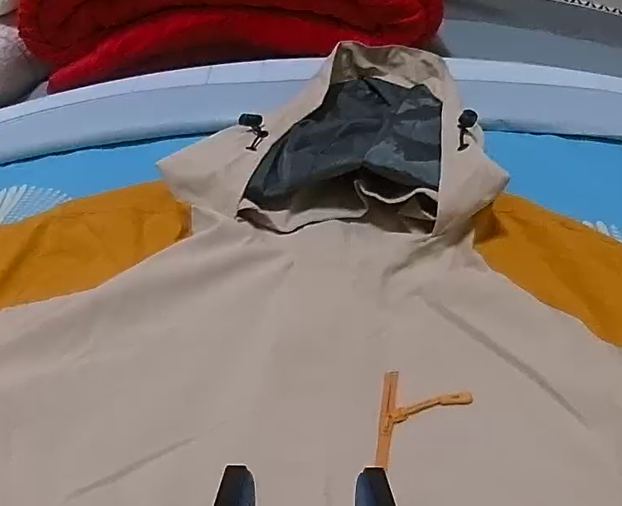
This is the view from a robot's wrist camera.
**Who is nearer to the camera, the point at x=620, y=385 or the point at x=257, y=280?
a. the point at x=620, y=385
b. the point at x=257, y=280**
a

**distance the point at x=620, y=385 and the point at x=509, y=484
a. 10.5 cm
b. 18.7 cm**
a

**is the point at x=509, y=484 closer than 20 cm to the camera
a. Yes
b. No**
b

